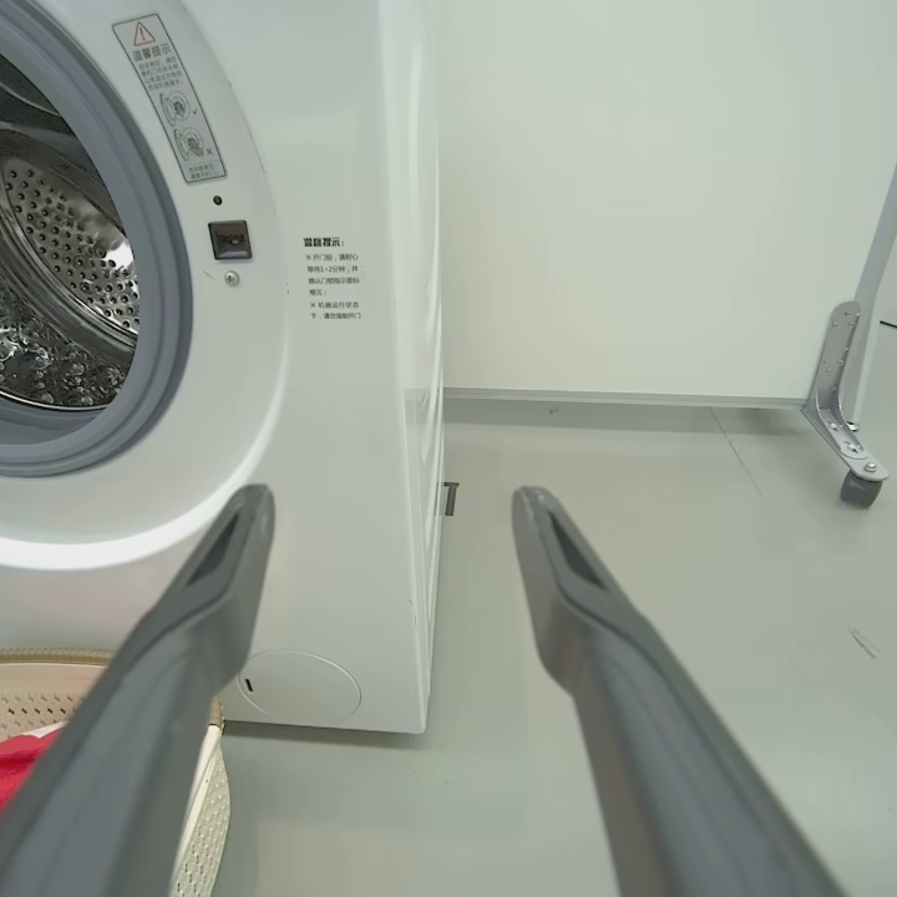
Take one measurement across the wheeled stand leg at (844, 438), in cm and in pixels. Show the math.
Real span ≈ 24.3 cm
Opposite edges: (827, 330), (856, 506)
Span in pixels = √((856 − 827)² + (506 − 330)²) = 178 px
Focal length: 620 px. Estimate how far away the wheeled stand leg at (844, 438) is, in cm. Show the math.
Depth = focal length × real span / span in pixels = 620 × 24.3 / 178 = 84.6 cm
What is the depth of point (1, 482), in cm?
45.7
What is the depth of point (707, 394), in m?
0.925
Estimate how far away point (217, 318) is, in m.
0.357
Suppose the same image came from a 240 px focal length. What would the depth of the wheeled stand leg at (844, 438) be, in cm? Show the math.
Depth = focal length × real span / span in pixels = 240 × 24.3 / 178 = 32.8 cm
